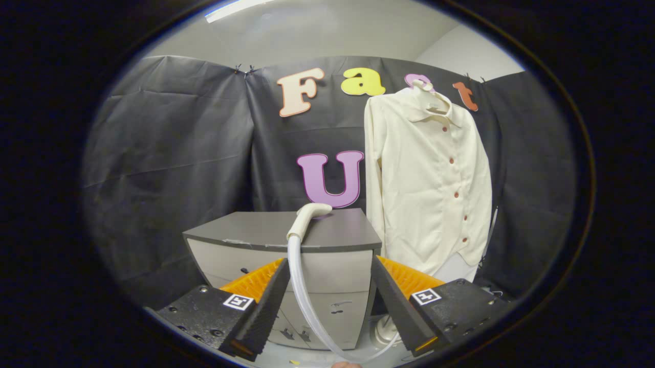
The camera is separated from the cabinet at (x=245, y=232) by 39.2 centimetres.
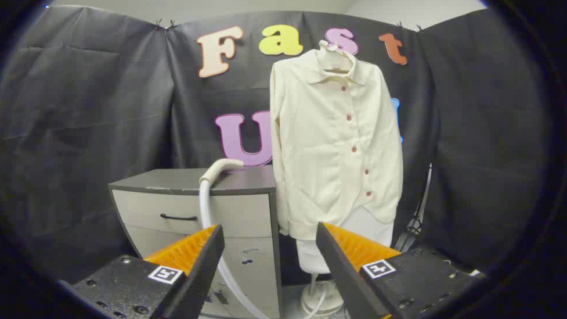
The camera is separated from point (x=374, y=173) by 53.2 centimetres.
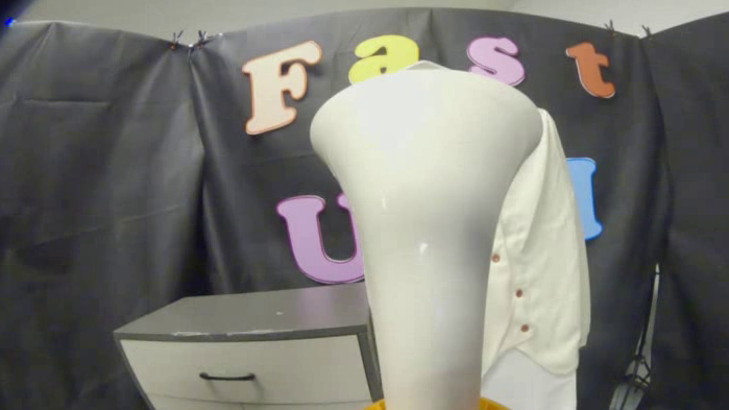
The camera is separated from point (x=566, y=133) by 95.5 centimetres.
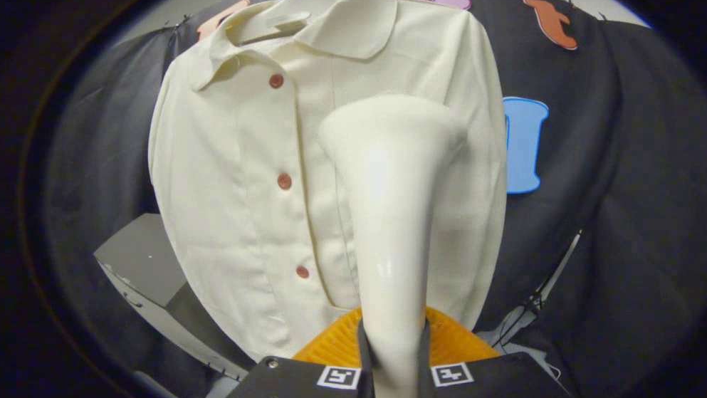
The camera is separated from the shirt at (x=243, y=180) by 19.0 centimetres.
